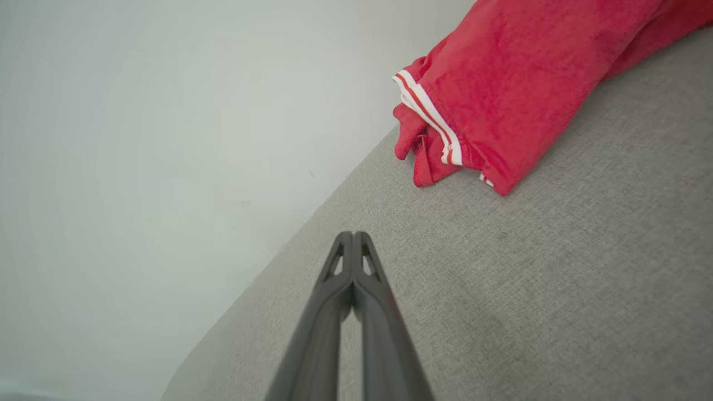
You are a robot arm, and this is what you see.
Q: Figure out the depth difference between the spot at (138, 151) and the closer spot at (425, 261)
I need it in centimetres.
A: 23
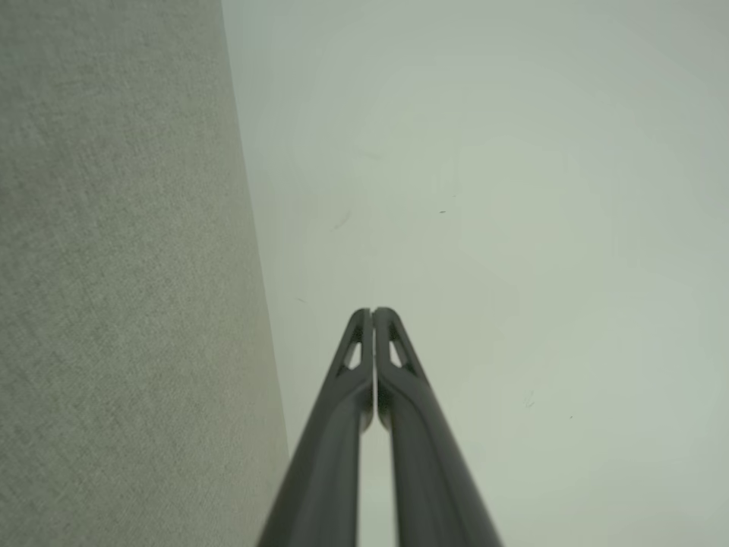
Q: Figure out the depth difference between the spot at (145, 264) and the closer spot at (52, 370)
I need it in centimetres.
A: 5
